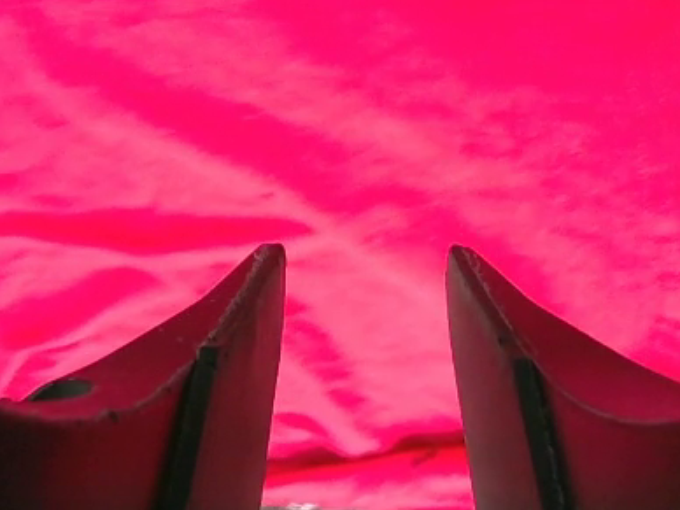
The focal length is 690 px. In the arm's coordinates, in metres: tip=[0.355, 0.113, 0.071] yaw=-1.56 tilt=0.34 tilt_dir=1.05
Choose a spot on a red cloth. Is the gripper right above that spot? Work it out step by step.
Red cloth: at (479, 35)
Where the gripper would land: (429, 101)
Offset right in the image ≈ 0.012 m
Offset up in the image ≈ 0.023 m
Image right, in the arm's axes = (cos(yaw), sin(yaw)) = (cos(-1.56), sin(-1.56)) = (0.011, -1.000)
Image up, in the arm's axes = (-sin(yaw), cos(yaw)) = (1.000, 0.011)
Move = offset right × image right + offset up × image up = 0.012 × (0.011, -1.000) + 0.023 × (1.000, 0.011) = (0.023, -0.012) m
Target = tip + move = (0.355, 0.113) + (0.023, -0.012) = (0.378, 0.101) m
Distance to move = √(0.023² + (-0.012)²) = 0.026 m
Lined up (within 0.02 m)? 0.026 ≥ 0.02, so no
